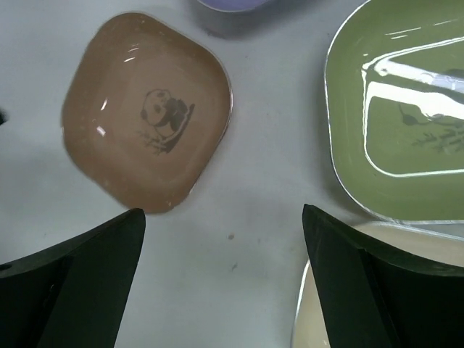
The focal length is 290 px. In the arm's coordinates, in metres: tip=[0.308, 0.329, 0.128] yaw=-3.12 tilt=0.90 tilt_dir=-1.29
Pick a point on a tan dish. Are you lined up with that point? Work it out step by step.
Tan dish: at (147, 108)
Spot straight below the gripper: (262, 197)
Error right in the image ≈ -0.104 m
Error up in the image ≈ 0.081 m
Image right, in the arm's axes = (cos(yaw), sin(yaw)) = (cos(-3.12), sin(-3.12)) = (-1.000, -0.022)
Image up, in the arm's axes = (-sin(yaw), cos(yaw)) = (0.022, -1.000)
Move = error right * image right + error up * image up = -0.104 * (-1.000, -0.022) + 0.081 * (0.022, -1.000) = (0.106, -0.079) m
Target = tip + move = (0.308, 0.329) + (0.106, -0.079) = (0.414, 0.250) m
Distance to move = sqrt(0.106^2 + (-0.079)^2) = 0.132 m
Lined up (within 0.02 m)? 0.132 >= 0.02, so no
